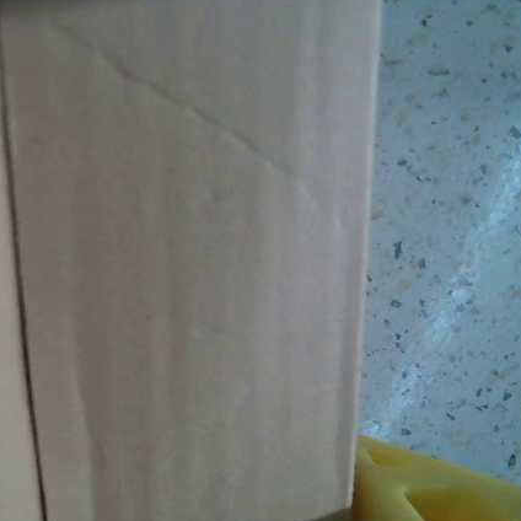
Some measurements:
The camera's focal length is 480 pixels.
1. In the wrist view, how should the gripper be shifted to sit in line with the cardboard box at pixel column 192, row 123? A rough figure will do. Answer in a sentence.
In the plane at right angles to the fingers, the tool must move to align with the cardboard box at pixel column 192, row 123 by 0 cm to the left and 6 cm up.
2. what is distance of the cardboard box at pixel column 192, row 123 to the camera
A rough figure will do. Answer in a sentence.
The distance from the camera to the cardboard box at pixel column 192, row 123 is 5 cm.
